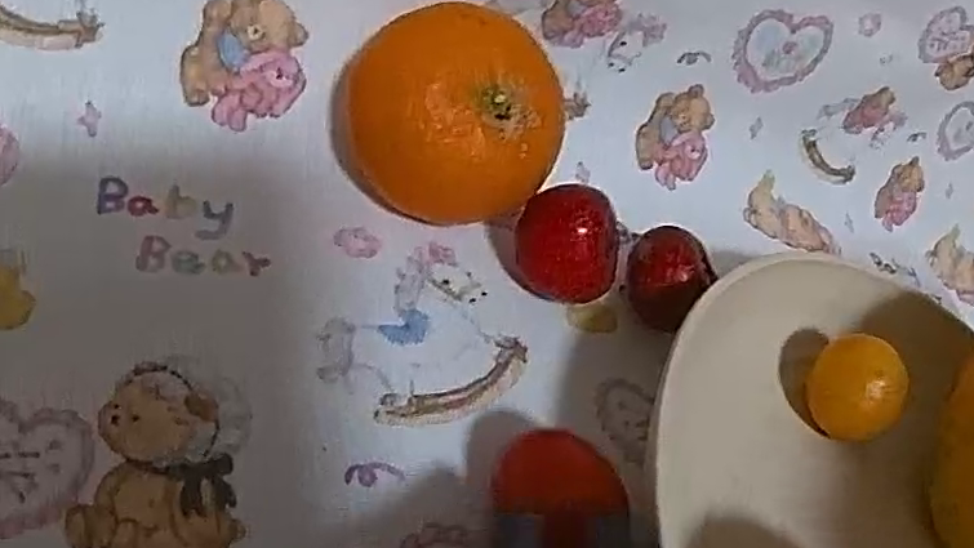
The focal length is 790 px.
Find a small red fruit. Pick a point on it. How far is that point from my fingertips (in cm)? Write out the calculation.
Where the fingertips would meet: at (549, 532), depth ≈ 13.1 cm
Small red fruit: at (565, 241), depth ≈ 17.3 cm
Ahead = object depth - fingertip depth = 17.3 - 13.1 = 4.2 cm
Right of the fingertips ≈ 0.3 cm
Down from the fingertips ≈ -5.3 cm
Distance = sqrt(ahead^2 + right^2 + down^2) = sqrt(4.2^2 + 0.3^2 + (-5.3)^2) = 6.8 cm
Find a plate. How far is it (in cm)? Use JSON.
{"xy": [765, 503], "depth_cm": 17.0}
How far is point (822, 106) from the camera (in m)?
0.257
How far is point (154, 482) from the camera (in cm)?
11.6
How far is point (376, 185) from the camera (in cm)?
16.7
